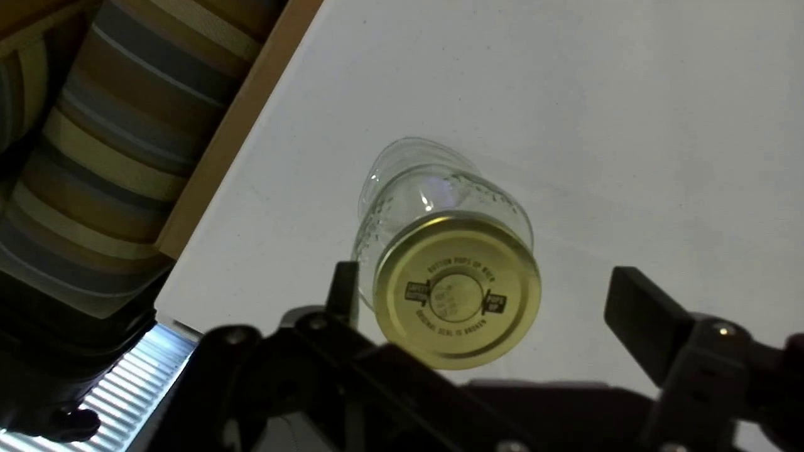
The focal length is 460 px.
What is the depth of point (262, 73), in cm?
35.2
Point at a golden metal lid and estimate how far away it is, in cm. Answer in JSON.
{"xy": [456, 280], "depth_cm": 17.0}
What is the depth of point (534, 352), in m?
0.40
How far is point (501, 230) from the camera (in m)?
0.17
